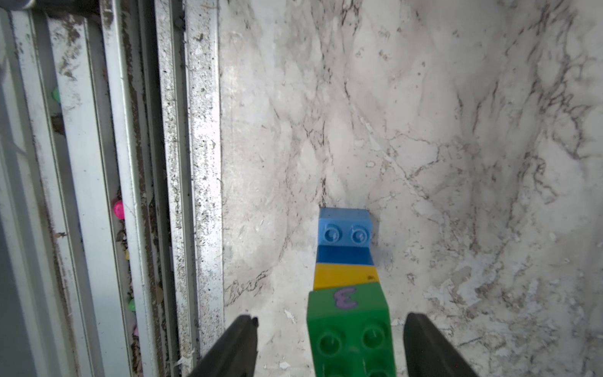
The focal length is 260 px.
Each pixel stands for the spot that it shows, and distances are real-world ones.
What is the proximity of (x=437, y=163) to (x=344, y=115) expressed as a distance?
6.5 cm

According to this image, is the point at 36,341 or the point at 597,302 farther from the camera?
the point at 36,341

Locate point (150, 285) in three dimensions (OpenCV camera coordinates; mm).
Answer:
(-107, 65, 196)

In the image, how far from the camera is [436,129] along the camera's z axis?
15.1cm

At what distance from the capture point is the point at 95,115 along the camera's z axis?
0.166 metres

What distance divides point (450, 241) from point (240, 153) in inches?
5.88

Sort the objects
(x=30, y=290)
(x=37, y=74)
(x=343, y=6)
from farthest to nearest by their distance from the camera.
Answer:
(x=30, y=290) → (x=37, y=74) → (x=343, y=6)

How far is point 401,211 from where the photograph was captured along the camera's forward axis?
165 millimetres

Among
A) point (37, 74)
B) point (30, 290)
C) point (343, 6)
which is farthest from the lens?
point (30, 290)

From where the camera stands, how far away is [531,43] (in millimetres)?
134

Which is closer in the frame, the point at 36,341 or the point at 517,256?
the point at 517,256

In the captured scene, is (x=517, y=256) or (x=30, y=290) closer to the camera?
(x=517, y=256)

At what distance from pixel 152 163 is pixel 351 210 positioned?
0.142 metres

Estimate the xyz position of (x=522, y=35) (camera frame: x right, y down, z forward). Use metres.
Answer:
(0.126, -0.081, 0.134)

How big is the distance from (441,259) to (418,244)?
0.064ft

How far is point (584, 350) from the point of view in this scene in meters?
0.176

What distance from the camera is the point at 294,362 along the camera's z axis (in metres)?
0.201

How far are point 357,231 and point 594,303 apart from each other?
0.611ft

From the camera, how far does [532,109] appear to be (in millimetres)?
142

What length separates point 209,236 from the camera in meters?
0.202

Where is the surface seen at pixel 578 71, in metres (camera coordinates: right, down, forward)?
(0.161, -0.063, 0.135)

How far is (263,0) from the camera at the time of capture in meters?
0.145
